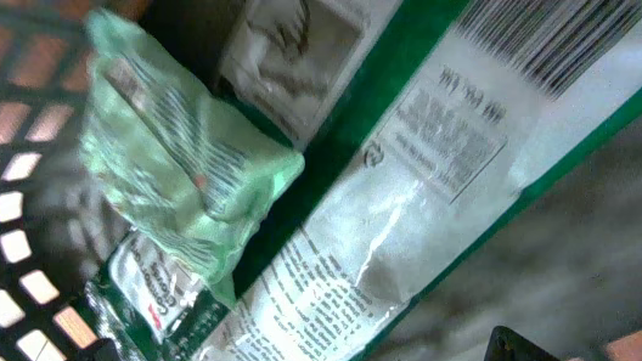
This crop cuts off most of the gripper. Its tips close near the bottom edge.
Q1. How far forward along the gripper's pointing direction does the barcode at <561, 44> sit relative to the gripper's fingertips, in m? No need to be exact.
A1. It's 0.05 meters.

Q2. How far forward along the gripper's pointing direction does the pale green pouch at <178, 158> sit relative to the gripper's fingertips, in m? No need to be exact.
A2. It's 0.09 meters.

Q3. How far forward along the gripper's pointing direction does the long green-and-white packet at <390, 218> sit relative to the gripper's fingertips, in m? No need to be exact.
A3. It's 0.06 meters.

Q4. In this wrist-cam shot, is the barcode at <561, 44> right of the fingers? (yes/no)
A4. Yes.

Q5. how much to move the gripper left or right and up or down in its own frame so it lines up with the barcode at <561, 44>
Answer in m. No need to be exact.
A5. In the gripper's frame, pointing the fingers straight at the barcode at <561, 44> calls for a shift of 0.08 meters right and 0.07 meters up.

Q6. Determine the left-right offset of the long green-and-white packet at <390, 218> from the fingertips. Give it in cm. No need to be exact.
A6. 4 centimeters right.

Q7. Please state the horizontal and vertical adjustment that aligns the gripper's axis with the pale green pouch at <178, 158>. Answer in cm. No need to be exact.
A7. The sideways and vertical offset from the gripper's axis to the pale green pouch at <178, 158> is 5 centimeters left and 2 centimeters up.

